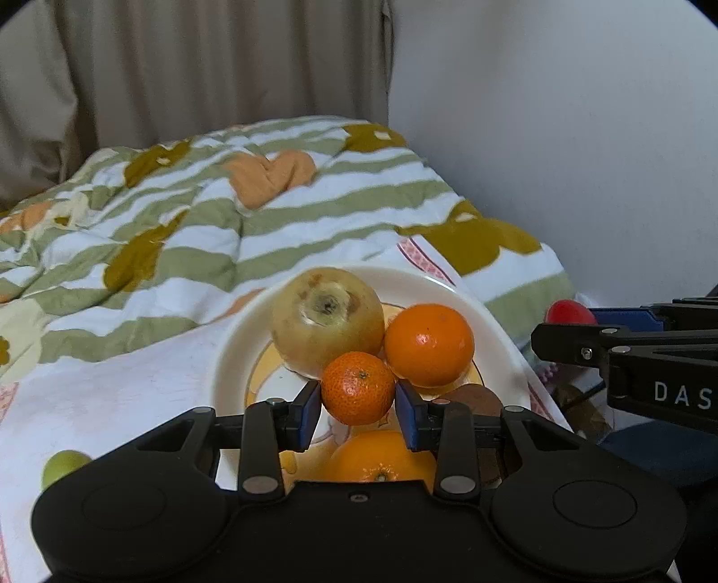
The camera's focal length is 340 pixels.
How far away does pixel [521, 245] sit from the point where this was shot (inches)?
Looks like 18.0in.
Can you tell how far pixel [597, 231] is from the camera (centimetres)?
I'd say 55.3cm.
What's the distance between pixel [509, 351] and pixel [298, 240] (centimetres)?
Approximately 47.6cm.
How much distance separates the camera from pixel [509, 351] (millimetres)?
Estimated at 210mm.
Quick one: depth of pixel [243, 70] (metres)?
I'd estimate 0.890m.
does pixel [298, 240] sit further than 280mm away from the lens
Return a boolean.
True
